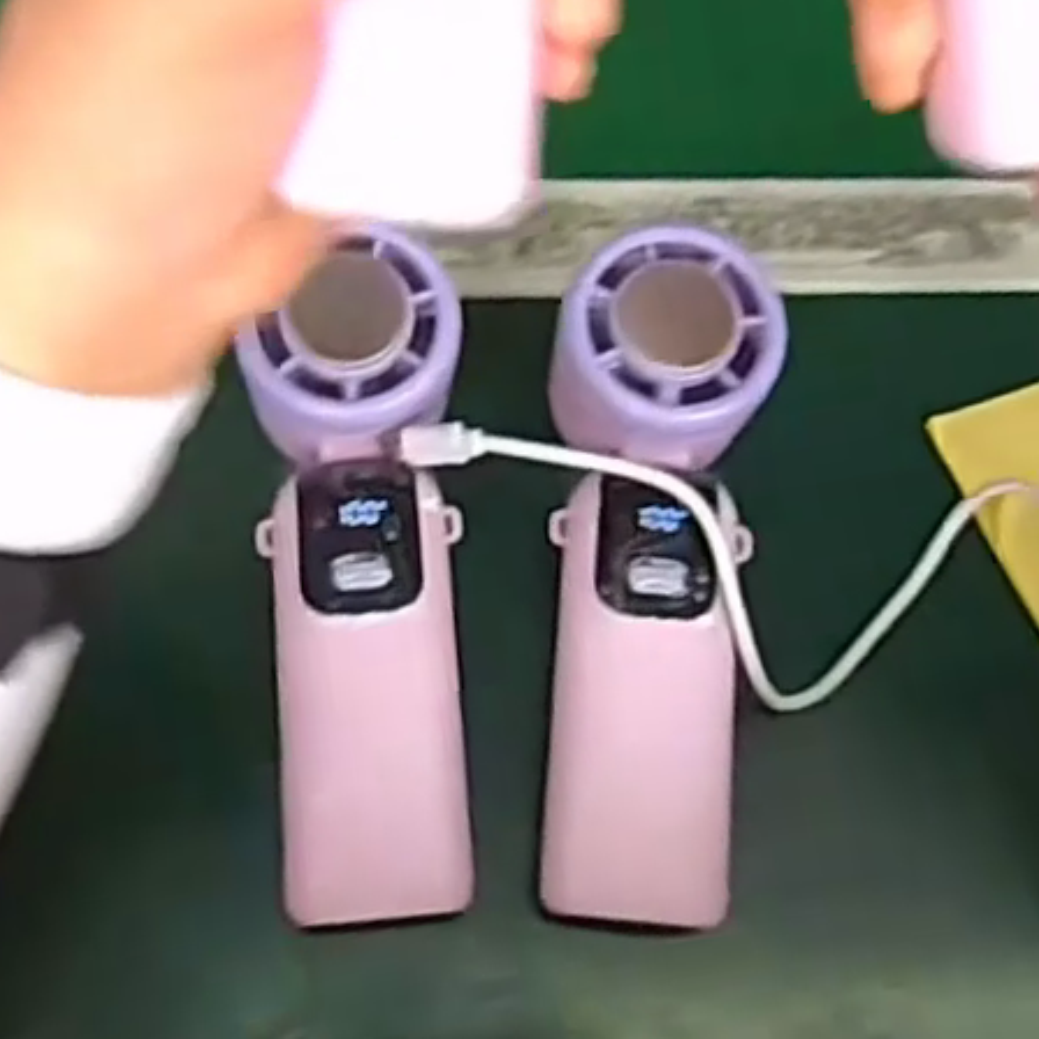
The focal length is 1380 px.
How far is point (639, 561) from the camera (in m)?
0.329
